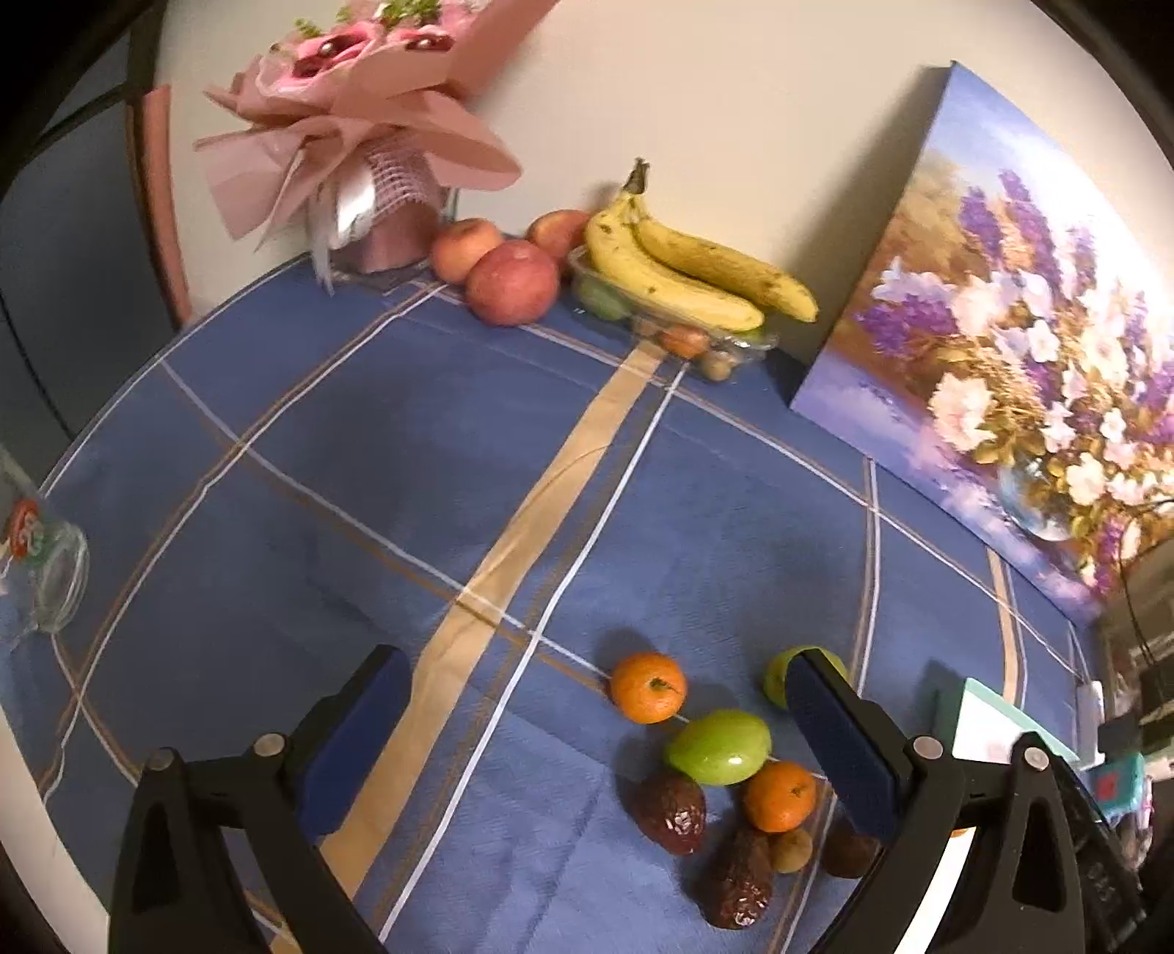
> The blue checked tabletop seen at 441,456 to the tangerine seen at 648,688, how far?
roughly 17.8 centimeters
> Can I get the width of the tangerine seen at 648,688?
roughly 3.5 centimeters
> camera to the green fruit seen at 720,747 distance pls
roughly 17.7 centimeters
